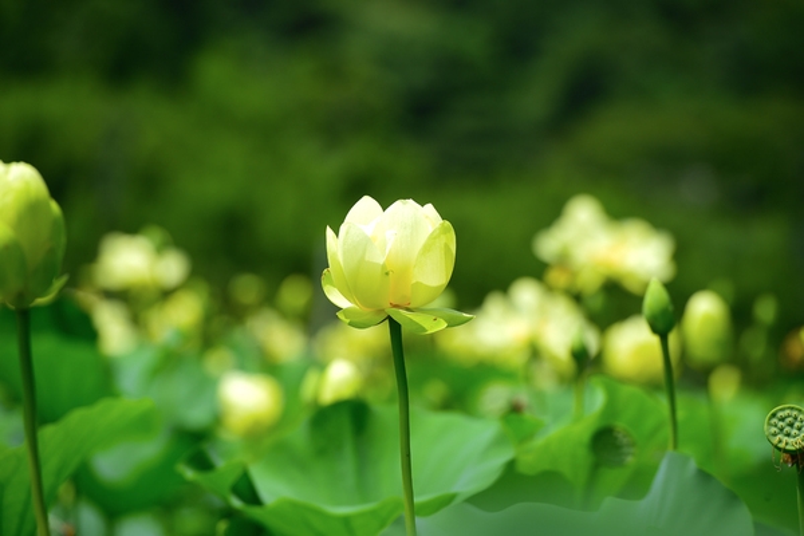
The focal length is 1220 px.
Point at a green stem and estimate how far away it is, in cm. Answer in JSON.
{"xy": [670, 391], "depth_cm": 135.1}
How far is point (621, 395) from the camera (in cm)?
153.6
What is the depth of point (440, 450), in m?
1.532
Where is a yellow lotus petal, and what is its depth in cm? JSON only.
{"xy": [402, 245], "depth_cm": 121.7}
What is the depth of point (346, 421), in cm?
154.4
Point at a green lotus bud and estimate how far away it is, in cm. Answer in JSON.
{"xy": [706, 330], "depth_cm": 158.5}
